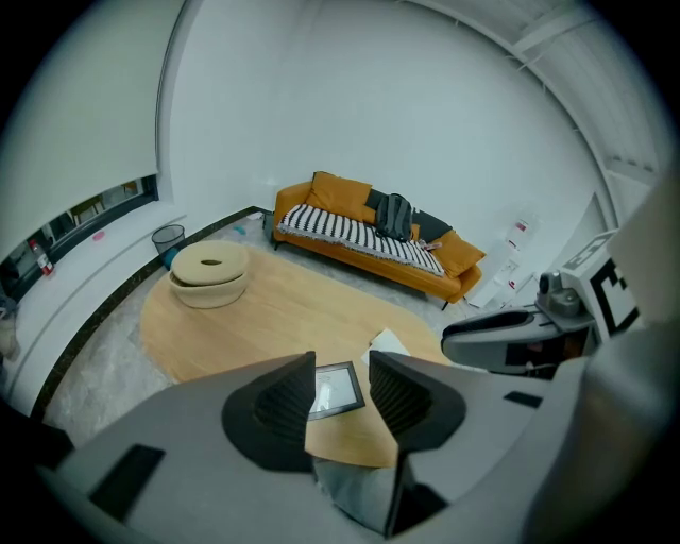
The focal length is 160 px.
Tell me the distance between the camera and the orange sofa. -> around 3.8 feet
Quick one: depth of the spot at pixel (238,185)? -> around 4.2 feet
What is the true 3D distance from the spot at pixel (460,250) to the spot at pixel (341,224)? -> around 3.4 feet
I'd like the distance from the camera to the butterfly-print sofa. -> no butterfly-print sofa visible
